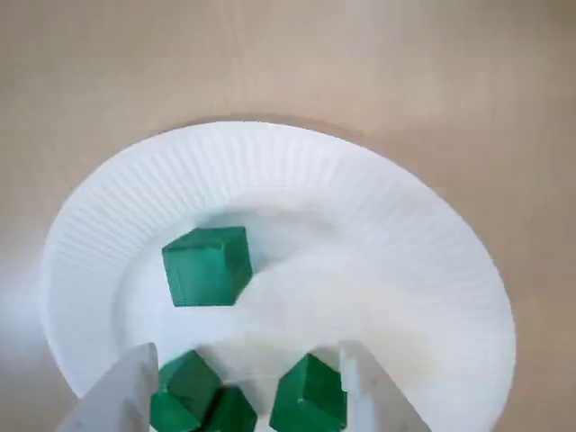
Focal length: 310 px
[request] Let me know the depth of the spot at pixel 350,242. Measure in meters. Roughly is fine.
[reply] It's 0.12 meters away.
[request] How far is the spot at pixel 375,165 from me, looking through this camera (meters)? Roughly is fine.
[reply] It's roughly 0.10 meters from the lens.
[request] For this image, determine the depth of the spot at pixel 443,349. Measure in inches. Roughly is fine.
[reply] Roughly 5 inches from the viewpoint.
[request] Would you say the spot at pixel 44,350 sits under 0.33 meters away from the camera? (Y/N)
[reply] Y
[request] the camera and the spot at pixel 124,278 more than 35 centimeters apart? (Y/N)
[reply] N
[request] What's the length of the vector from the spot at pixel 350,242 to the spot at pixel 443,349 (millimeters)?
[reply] Roughly 58 millimeters.
